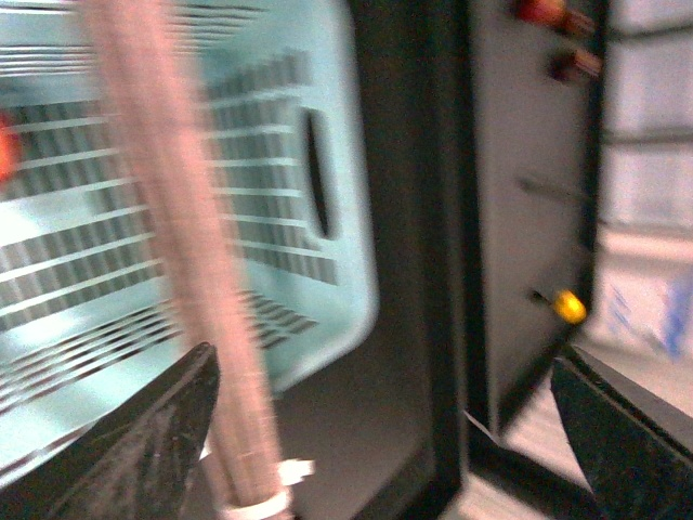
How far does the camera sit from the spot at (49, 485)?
approximately 6.2 centimeters
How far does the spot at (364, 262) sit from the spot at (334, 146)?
approximately 10.0 centimeters
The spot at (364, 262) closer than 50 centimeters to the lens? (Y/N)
Y
